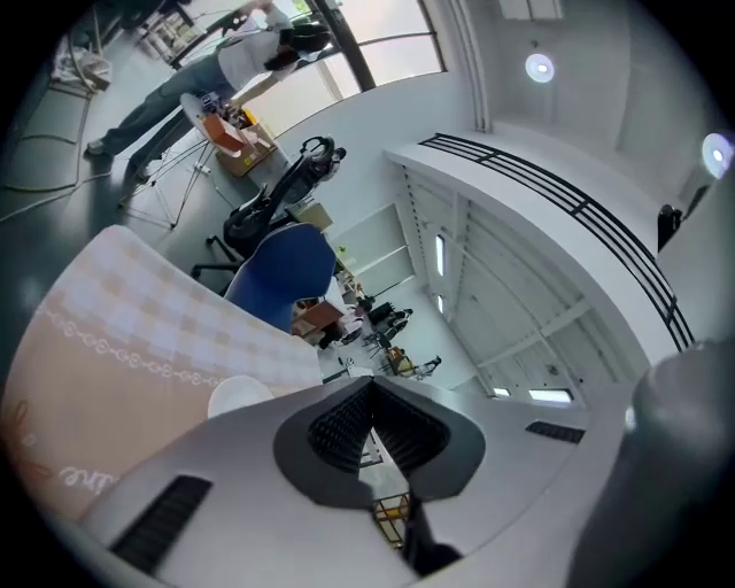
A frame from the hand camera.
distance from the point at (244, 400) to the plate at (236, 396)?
My estimate is 0.02 m.
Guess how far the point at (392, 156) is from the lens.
About 2.71 m from the camera.
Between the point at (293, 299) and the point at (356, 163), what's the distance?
~3.14 m
